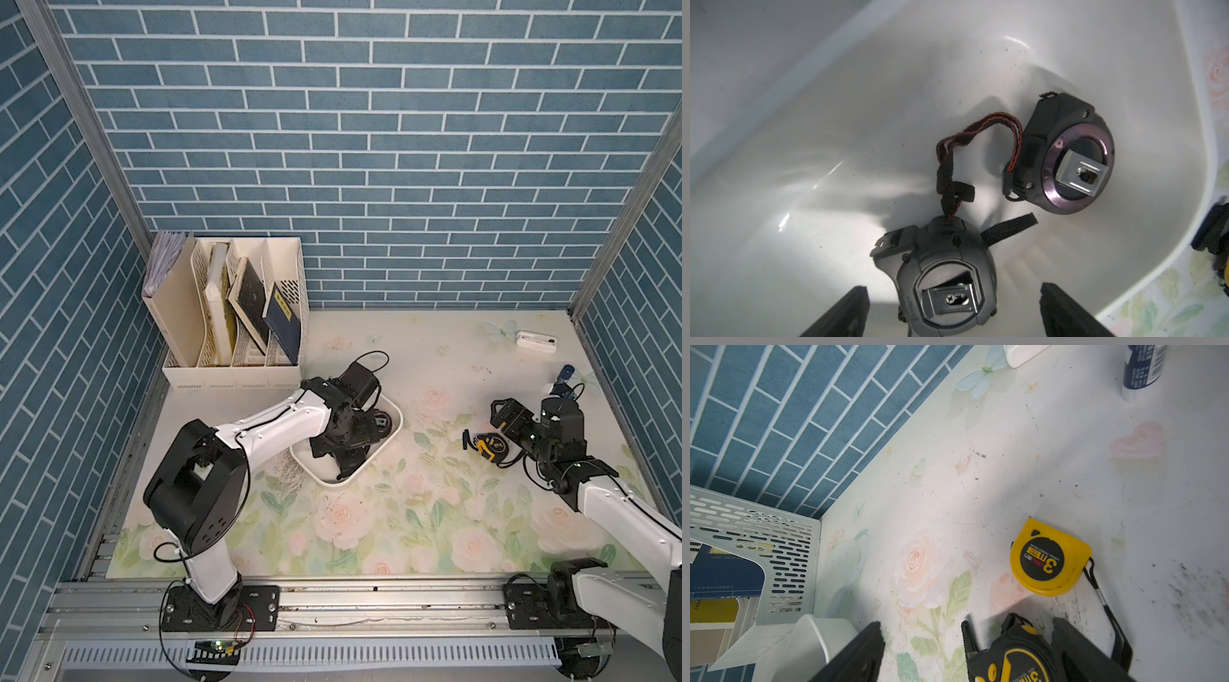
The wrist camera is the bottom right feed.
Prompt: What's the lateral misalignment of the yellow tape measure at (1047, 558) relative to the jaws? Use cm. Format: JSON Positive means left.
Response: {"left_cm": -7.0}

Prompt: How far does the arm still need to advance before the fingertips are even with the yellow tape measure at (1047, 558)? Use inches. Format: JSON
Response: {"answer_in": 2.6}

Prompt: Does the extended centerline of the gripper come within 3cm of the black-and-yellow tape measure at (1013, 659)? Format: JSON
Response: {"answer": false}

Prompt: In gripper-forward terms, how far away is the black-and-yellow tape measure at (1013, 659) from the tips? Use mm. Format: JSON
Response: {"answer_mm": 22}

